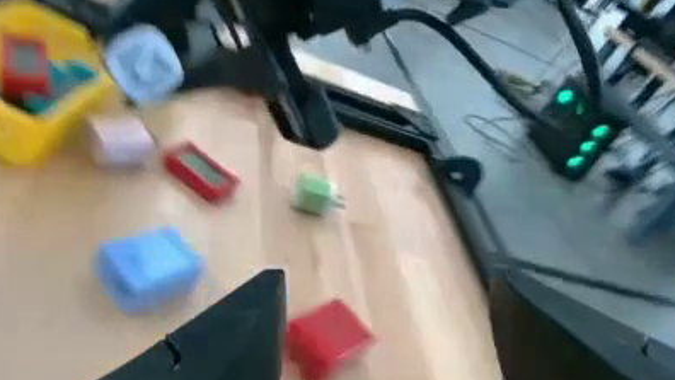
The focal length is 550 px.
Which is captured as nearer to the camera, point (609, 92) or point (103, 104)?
point (103, 104)

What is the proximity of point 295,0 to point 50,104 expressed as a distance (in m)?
0.257

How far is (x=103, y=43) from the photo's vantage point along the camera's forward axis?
0.877 ft

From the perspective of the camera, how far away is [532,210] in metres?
2.923

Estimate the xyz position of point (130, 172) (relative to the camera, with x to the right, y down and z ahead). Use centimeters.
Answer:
(-17.7, -1.5, 47.4)

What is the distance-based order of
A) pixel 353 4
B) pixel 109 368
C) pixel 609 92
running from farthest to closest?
1. pixel 609 92
2. pixel 109 368
3. pixel 353 4

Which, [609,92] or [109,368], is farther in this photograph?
[609,92]

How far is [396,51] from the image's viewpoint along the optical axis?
155.86 inches

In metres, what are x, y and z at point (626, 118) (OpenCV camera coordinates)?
(1.761, -0.436, 3.348)

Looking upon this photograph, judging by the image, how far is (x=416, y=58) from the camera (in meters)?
4.001

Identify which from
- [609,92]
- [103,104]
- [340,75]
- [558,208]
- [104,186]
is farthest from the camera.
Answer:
[609,92]

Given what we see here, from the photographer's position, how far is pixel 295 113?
1.064 feet

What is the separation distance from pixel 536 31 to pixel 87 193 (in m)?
6.260

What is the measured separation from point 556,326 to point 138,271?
0.334 metres

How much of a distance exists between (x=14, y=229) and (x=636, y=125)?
141.50 inches

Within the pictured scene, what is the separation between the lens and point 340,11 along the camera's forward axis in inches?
10.54

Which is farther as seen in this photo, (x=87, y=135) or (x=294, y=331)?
(x=87, y=135)

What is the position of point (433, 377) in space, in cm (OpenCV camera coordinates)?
(7.9, 15.3, 44.7)

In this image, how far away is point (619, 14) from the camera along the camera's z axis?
12.592 feet

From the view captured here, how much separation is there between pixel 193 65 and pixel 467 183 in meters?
0.504

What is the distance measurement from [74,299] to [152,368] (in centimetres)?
33.1

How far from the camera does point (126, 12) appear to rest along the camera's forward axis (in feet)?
0.899

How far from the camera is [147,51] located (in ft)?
0.851
